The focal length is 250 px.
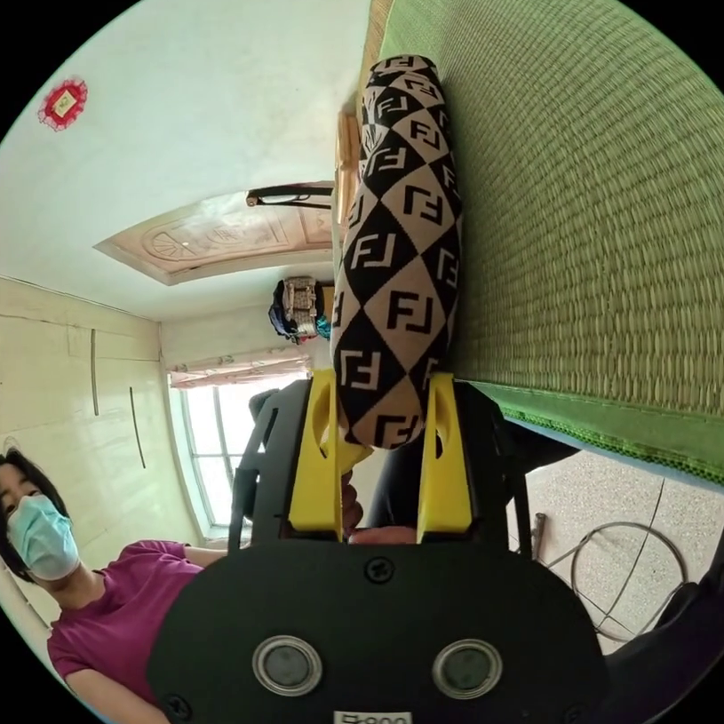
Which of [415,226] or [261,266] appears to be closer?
[415,226]

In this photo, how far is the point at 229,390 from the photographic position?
394.2 centimetres

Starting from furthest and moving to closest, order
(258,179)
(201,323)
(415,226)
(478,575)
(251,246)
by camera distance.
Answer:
(201,323) > (251,246) > (258,179) > (415,226) > (478,575)

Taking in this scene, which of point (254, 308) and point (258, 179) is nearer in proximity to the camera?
point (258, 179)

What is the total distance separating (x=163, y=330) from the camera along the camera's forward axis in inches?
135.87

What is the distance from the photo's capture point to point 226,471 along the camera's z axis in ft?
13.127

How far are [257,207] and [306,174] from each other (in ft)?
1.884

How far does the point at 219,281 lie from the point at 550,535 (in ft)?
11.610

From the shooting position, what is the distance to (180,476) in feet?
11.668

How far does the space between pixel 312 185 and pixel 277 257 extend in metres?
1.257

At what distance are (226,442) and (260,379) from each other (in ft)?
4.802

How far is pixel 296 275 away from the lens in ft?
9.332

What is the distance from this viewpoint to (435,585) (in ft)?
0.122

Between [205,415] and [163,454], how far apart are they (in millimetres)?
1039

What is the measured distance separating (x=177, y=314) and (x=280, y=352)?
179.8cm

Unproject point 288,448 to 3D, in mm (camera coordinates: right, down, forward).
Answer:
(-25, 28, 78)

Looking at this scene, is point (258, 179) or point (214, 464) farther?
point (214, 464)

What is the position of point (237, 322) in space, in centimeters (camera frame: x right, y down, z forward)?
(-194.6, -63.9, 363.9)

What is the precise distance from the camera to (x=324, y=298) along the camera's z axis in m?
2.995

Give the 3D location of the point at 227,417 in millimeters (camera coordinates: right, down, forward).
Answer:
(-2362, 936, 3966)

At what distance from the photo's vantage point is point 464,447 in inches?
2.94

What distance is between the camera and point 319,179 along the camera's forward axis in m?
1.341

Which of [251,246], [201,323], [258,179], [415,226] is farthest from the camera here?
[201,323]
